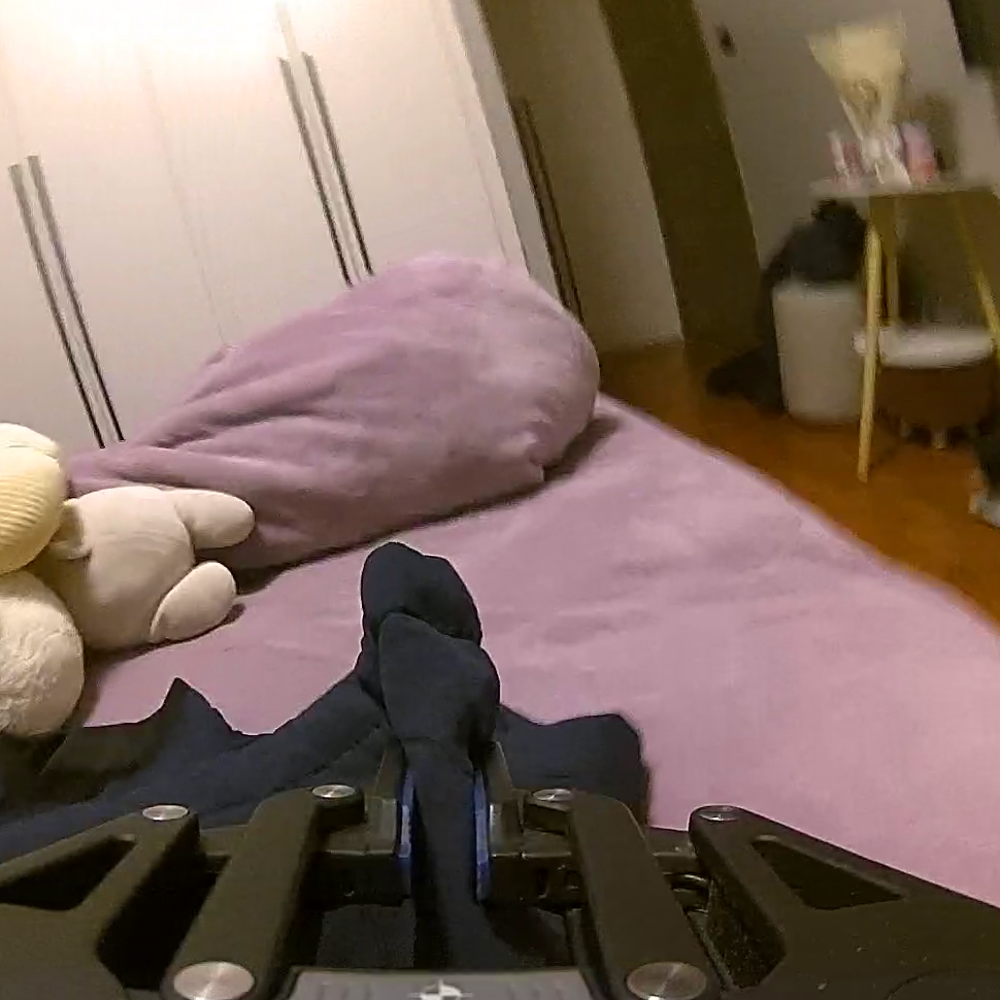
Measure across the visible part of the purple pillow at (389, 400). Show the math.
Real size: about 48.9 cm
Endpoints: (132, 483), (587, 338)
Apparent size = sqrt((587 - 132)^2 + (483 - 338)^2) = 478 px
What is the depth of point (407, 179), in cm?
181.8
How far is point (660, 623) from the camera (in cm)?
44.1
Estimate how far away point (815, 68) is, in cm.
173.1
